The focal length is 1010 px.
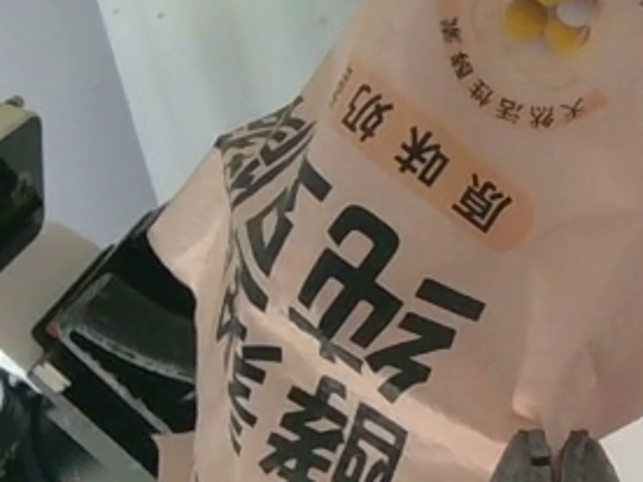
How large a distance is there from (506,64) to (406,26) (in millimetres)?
17

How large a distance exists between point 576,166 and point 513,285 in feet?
0.068

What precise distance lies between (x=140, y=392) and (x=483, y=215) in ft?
0.552

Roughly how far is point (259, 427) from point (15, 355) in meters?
0.152

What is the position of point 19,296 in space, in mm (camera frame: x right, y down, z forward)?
(-82, 17, 311)

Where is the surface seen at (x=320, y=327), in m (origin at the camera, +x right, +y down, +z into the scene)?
(0.000, 0.014, 0.161)

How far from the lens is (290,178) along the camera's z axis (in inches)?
6.66

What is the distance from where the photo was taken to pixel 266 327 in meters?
0.168

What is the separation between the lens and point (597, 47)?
0.153m

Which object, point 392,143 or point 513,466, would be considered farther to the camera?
point 392,143

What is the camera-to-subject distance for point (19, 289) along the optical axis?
12.27 inches

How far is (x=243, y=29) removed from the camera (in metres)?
0.608

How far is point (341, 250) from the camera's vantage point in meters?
0.161

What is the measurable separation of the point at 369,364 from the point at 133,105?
71.4 cm

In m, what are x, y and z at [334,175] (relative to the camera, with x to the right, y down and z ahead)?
(0.003, -0.010, 0.163)

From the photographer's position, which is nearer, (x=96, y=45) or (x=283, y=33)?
(x=283, y=33)

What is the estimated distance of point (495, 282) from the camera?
15.0cm

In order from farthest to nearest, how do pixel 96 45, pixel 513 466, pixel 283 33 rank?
1. pixel 96 45
2. pixel 283 33
3. pixel 513 466

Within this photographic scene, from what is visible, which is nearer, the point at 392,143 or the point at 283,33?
the point at 392,143

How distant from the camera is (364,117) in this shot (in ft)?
0.535

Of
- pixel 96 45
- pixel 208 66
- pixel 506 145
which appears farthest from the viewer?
pixel 96 45

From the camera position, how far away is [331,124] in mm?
165
